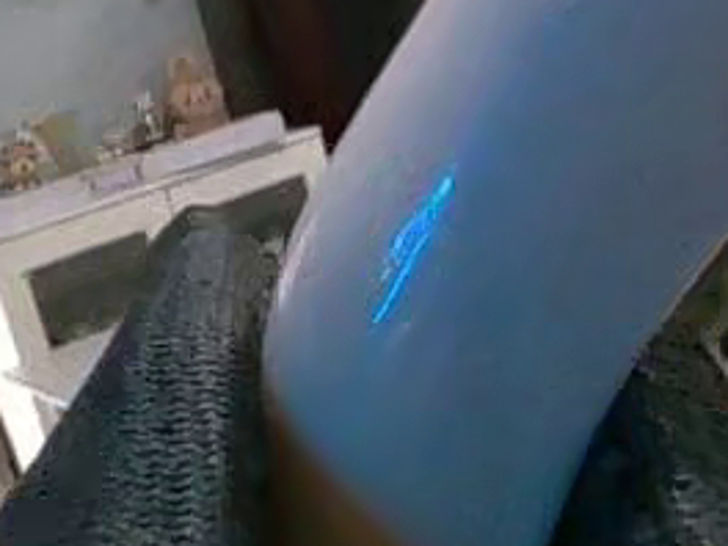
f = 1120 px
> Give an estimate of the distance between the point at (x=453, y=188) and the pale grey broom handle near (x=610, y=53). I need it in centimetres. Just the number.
1.2
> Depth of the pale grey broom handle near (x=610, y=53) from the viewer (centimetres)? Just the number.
6.3
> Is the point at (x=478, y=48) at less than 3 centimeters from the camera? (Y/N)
N
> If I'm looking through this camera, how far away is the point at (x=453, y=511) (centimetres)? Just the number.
6.9
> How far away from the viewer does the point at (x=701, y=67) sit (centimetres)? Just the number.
6.3
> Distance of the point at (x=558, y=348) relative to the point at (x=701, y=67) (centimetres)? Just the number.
1.8
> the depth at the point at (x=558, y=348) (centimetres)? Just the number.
6.6
